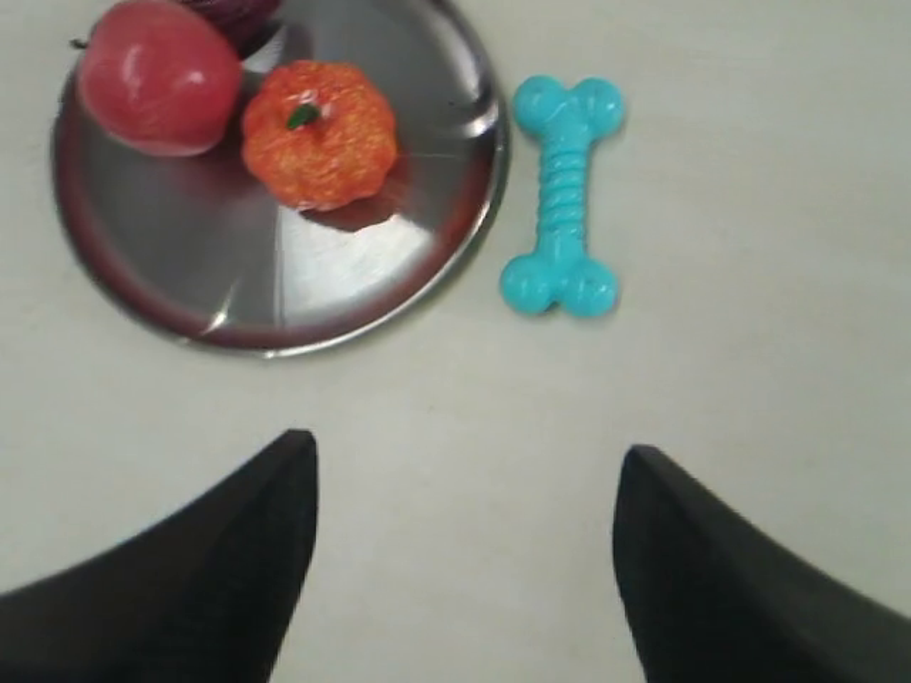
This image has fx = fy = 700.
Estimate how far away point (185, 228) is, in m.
0.41
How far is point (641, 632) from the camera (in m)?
0.11
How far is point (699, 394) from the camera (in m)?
0.36
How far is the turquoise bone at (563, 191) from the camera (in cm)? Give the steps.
True span ≈ 12.4 cm
Opposite edges: (558, 307), (569, 86)
Apparent span = √((569 − 558)² + (307 − 86)²) = 221 px
Distance = focal length × true span ÷ apparent span = 700 × 12.4 ÷ 221 = 39.3 cm
